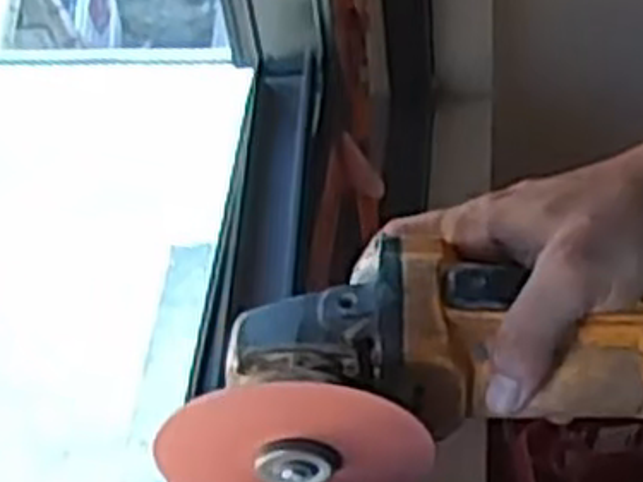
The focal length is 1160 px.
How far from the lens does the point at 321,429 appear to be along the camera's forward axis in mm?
403

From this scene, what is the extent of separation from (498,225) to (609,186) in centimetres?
4.5

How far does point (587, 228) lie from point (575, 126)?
3.961 feet

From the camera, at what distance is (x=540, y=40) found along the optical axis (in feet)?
4.846

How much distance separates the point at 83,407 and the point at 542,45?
1.403m

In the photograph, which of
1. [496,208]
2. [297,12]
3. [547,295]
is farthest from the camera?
[297,12]

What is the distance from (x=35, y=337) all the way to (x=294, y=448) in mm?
2040

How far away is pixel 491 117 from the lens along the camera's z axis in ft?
4.954

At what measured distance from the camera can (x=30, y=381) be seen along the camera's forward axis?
2439mm

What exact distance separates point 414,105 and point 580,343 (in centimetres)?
108.9

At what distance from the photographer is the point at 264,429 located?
405mm

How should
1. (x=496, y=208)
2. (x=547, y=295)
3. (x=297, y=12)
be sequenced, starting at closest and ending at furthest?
(x=547, y=295) → (x=496, y=208) → (x=297, y=12)

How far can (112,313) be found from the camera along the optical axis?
234.8cm

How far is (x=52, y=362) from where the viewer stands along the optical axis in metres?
2.414

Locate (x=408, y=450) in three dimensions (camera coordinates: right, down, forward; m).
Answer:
(0.032, 0.075, 0.412)

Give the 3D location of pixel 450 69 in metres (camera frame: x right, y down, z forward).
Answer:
(0.163, -0.215, 1.460)

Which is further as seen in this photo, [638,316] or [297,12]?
[297,12]

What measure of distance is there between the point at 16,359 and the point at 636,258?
7.007ft

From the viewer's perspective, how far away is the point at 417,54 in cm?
144.1

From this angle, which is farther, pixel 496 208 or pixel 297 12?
pixel 297 12

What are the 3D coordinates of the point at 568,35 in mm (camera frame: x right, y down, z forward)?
(318, -264, 1476)

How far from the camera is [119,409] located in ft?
8.186
